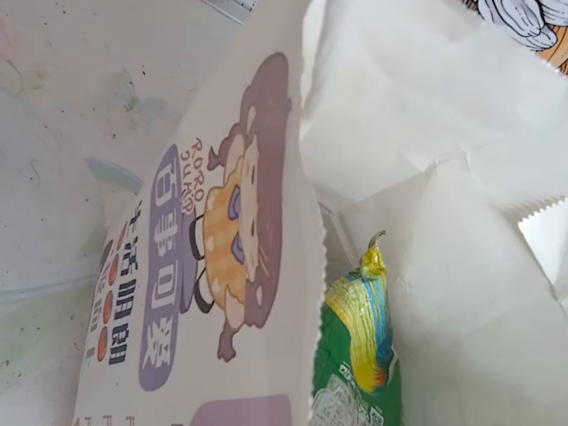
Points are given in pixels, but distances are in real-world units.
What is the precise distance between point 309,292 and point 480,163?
0.478 ft

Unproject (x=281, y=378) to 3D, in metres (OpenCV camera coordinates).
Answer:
(-0.001, 0.030, 0.097)

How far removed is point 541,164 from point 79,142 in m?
0.29

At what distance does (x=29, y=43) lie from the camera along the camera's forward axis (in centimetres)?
35.5

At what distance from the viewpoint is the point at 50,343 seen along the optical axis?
0.990 feet

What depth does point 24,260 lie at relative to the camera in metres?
0.31

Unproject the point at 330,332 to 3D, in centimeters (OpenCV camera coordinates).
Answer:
(2.0, 4.9, 21.9)

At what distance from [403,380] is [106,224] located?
0.702ft

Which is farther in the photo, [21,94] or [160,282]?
[21,94]

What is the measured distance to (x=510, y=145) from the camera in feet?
0.65

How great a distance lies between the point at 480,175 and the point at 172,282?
0.14m

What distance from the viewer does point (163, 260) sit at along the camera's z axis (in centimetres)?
16.9

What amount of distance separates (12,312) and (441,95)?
0.856ft

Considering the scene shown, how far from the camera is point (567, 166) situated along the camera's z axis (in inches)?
7.52

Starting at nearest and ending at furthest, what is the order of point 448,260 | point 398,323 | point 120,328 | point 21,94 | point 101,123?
point 120,328, point 448,260, point 398,323, point 21,94, point 101,123

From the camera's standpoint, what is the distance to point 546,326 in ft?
0.73

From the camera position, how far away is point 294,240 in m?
0.10

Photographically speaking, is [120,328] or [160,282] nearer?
[160,282]

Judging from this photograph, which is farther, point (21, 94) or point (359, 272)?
point (21, 94)

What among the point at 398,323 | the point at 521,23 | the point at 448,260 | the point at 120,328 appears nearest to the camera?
the point at 120,328

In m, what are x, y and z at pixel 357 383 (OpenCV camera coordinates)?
(0.034, 0.073, 0.229)

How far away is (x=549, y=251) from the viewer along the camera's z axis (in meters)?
0.21

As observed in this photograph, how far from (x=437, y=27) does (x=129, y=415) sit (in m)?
0.16
